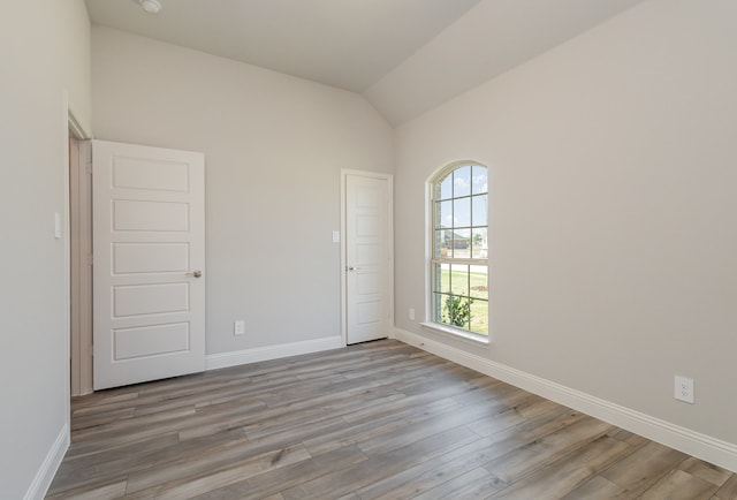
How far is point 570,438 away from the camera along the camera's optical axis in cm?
221

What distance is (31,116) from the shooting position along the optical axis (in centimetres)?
165

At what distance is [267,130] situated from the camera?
3758mm

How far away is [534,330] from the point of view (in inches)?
115

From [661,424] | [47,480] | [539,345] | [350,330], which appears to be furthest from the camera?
[350,330]

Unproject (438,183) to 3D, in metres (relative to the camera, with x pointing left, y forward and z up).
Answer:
(-0.81, 4.09, 0.77)

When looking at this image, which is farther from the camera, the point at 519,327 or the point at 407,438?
the point at 519,327

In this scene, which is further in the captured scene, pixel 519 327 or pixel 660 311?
pixel 519 327

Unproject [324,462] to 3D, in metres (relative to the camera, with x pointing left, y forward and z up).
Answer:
(0.25, 1.97, -1.18)

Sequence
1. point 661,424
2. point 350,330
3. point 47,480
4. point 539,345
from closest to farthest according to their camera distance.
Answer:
point 47,480, point 661,424, point 539,345, point 350,330

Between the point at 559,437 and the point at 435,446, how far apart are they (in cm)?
80

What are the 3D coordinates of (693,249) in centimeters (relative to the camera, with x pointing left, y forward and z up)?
(-188, 205, 0)

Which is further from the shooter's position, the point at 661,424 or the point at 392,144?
the point at 392,144

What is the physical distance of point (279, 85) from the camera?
382cm

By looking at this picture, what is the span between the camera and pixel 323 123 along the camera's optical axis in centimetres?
409

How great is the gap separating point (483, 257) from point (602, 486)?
2.05m

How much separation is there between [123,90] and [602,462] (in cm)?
445

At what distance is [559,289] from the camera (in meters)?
2.76

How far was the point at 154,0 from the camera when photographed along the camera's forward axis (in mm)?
2684

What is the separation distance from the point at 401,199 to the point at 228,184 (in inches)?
80.7

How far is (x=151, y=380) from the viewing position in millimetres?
3145

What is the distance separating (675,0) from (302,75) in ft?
10.3

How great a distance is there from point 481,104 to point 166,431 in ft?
12.0
